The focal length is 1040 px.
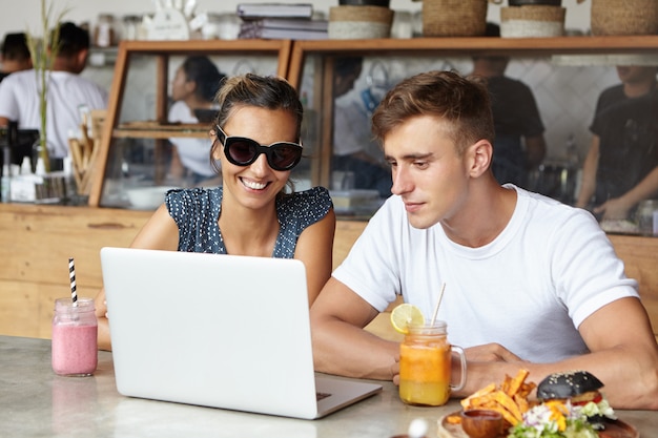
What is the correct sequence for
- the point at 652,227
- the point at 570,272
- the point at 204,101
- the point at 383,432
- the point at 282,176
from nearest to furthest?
the point at 383,432
the point at 570,272
the point at 282,176
the point at 652,227
the point at 204,101

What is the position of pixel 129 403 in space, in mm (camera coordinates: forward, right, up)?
(1789, -342, -317)

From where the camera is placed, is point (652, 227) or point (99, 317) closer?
point (99, 317)

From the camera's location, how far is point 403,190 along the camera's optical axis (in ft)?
6.82

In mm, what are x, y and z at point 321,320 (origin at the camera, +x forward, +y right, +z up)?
(2162, -16, -211)

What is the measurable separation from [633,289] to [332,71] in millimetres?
2125

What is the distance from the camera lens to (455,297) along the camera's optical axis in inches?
88.0

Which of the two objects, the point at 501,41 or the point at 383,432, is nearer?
the point at 383,432

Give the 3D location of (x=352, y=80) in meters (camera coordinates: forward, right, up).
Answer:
(3.91, 0.09, 0.52)

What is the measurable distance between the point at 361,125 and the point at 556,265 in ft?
6.17

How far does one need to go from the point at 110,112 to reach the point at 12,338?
2005 millimetres

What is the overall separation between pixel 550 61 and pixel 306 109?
907 mm

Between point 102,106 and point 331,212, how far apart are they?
2.78 meters

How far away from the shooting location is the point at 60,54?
17.0 feet

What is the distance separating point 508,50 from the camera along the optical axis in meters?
3.69

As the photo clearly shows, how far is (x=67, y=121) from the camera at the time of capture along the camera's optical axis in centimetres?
498

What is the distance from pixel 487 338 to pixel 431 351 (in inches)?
19.3

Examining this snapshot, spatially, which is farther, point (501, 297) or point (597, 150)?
point (597, 150)

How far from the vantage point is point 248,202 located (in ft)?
8.20

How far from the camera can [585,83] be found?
3.61 m

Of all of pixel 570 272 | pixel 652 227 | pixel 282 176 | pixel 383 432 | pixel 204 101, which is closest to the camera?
pixel 383 432

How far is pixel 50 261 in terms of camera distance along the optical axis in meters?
4.25

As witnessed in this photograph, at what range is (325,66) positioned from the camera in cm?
394
